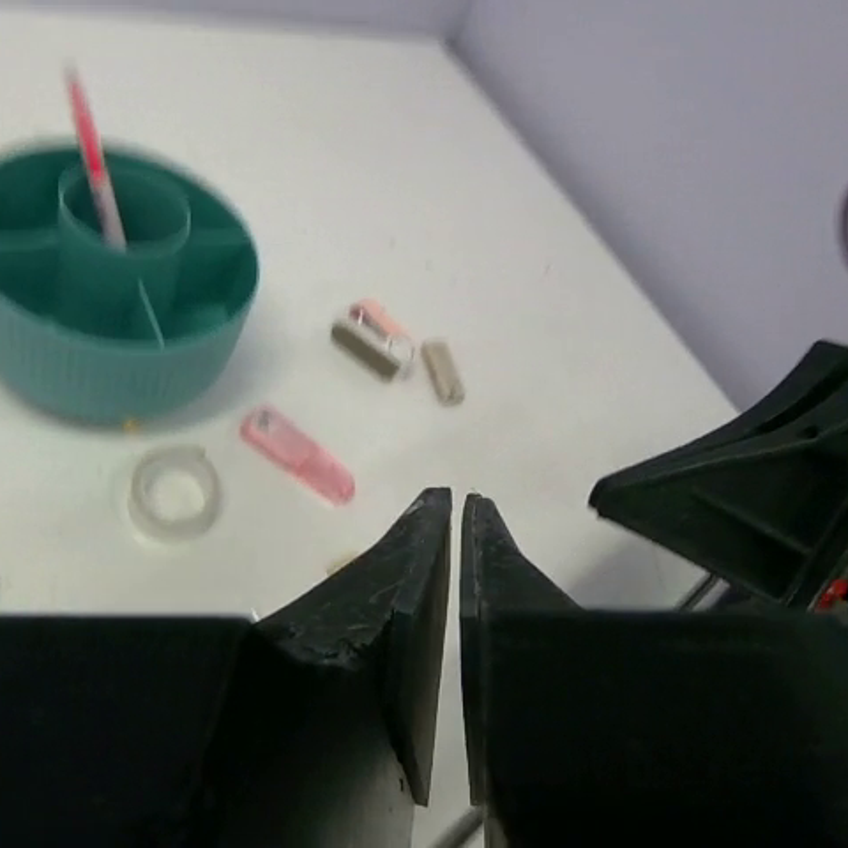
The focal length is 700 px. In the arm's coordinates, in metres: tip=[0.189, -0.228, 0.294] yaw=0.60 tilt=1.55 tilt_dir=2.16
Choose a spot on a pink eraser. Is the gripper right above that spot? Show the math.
Pink eraser: at (267, 431)
Spot straight below the gripper: (193, 766)
Gap right in the image ≈ -0.006 m (as if seen from straight overhead; perspective puts the point's pixel right of the landing spot)
Gap up in the image ≈ 0.199 m
Image right, in the arm's axes = (cos(yaw), sin(yaw)) = (cos(0.60), sin(0.60)) = (0.825, 0.565)
Image up, in the arm's axes = (-sin(yaw), cos(yaw)) = (-0.565, 0.825)
Move = gap right · image right + gap up · image up = -0.006 · (0.825, 0.565) + 0.199 · (-0.565, 0.825) = (-0.117, 0.161) m
New position = tip + move = (0.189, -0.228) + (-0.117, 0.161) = (0.072, -0.067) m
Distance to move = √((-0.117)² + 0.161²) = 0.199 m
Lined up (within 0.02 m)? 0.199 ≥ 0.02, so no
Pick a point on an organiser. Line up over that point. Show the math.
Organiser: at (103, 357)
Spot straight below the gripper: (193, 766)
Gap right in the image ≈ -0.101 m
Gap up in the image ≈ 0.160 m
Image right, in the arm's axes = (cos(yaw), sin(yaw)) = (cos(0.60), sin(0.60)) = (0.825, 0.565)
Image up, in the arm's axes = (-sin(yaw), cos(yaw)) = (-0.565, 0.825)
Move = gap right · image right + gap up · image up = -0.101 · (0.825, 0.565) + 0.160 · (-0.565, 0.825) = (-0.174, 0.075) m
New position = tip + move = (0.189, -0.228) + (-0.174, 0.075) = (0.015, -0.153) m
Distance to move = √((-0.174)² + 0.075²) = 0.189 m
Lined up before moving (within 0.02 m)? 0.189 ≥ 0.02, so no
